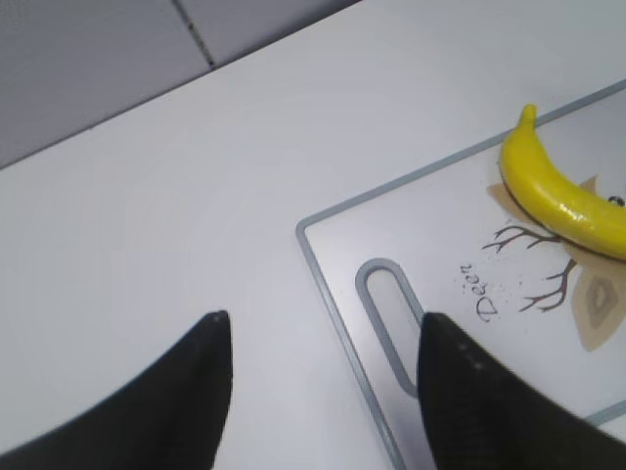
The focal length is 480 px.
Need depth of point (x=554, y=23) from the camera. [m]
Around 0.434m.

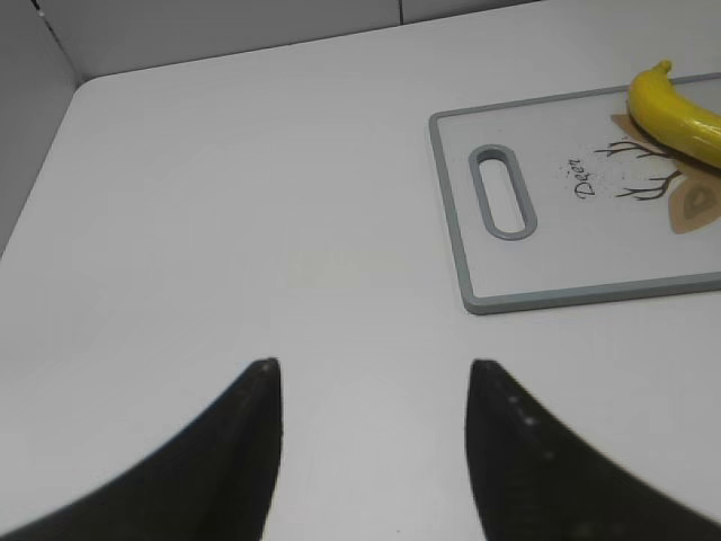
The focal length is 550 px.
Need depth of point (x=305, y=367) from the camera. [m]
Around 0.382m.

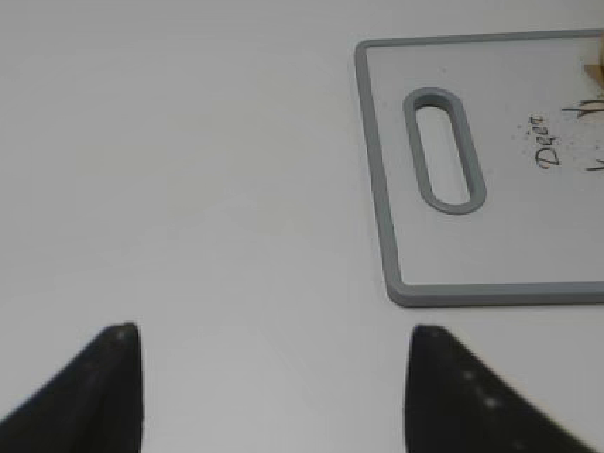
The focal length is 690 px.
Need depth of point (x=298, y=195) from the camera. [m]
Around 0.440m.

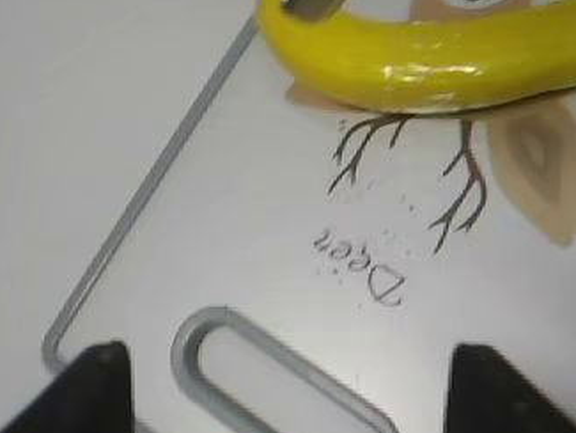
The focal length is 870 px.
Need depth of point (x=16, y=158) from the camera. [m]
Around 0.438m.

